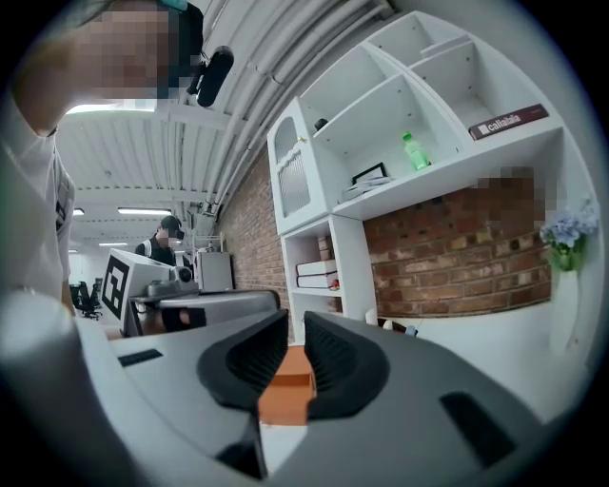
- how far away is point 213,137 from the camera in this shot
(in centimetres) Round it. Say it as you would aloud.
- One hundred fifty-four centimetres.
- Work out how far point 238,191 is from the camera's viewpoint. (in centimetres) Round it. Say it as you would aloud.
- Two hundred twenty centimetres.
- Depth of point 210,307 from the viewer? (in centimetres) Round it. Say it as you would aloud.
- Ten centimetres.
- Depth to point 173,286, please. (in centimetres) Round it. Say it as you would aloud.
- Twelve centimetres.
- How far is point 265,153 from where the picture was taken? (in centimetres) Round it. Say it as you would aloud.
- One hundred forty-six centimetres.
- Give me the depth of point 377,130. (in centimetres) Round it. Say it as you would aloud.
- Forty-five centimetres.
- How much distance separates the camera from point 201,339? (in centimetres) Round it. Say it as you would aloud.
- Six centimetres.
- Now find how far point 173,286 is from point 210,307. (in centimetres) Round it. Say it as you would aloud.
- Seven centimetres.
